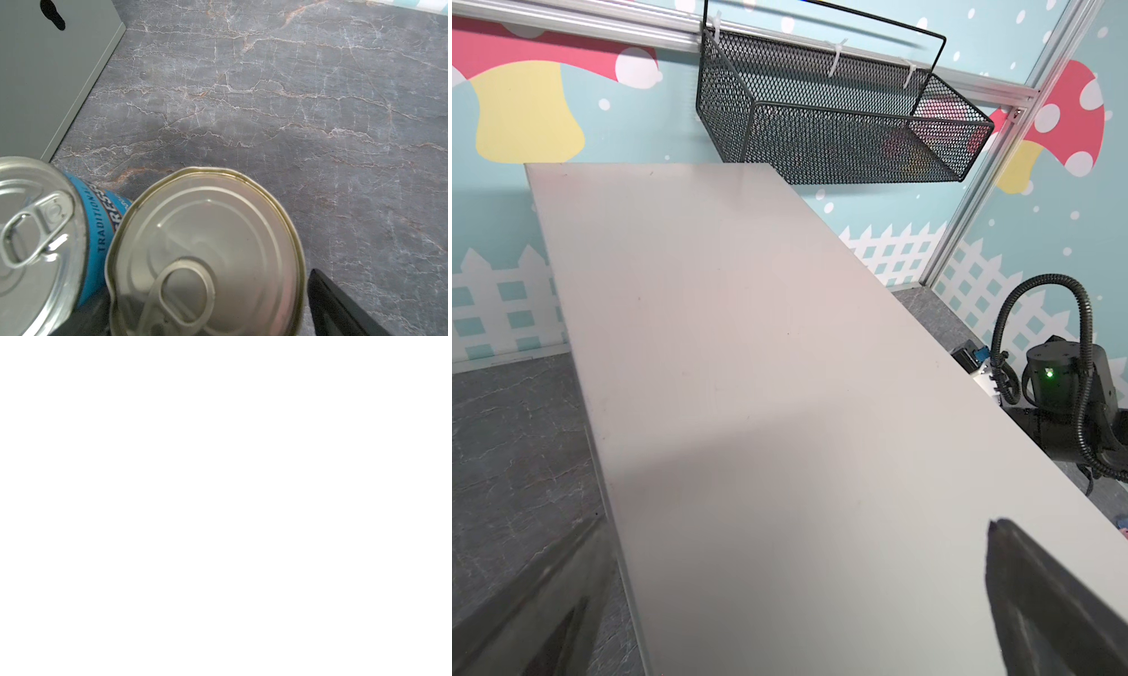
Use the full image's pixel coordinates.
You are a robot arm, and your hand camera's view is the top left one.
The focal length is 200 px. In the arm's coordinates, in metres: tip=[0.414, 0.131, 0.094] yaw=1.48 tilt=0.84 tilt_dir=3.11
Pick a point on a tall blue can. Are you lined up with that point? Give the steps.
Tall blue can: pixel (0, 247)
Going straight down, the gripper lands at: (217, 284)
Gap right in the image ≈ -0.086 m
Gap up in the image ≈ 0.015 m
Image right, in the arm's axes = (cos(yaw), sin(yaw)) = (cos(1.48), sin(1.48)) = (0.091, 0.996)
Image up, in the arm's axes = (-sin(yaw), cos(yaw)) = (-0.996, 0.091)
Move = gap right × image right + gap up × image up = -0.086 × (0.091, 0.996) + 0.015 × (-0.996, 0.091) = (-0.023, -0.084) m
New position = tip + move = (0.414, 0.131) + (-0.023, -0.084) = (0.391, 0.047) m
Distance to move = √((-0.023)² + (-0.084)²) = 0.087 m
Lined up (within 0.02 m)? 0.087 ≥ 0.02, so no
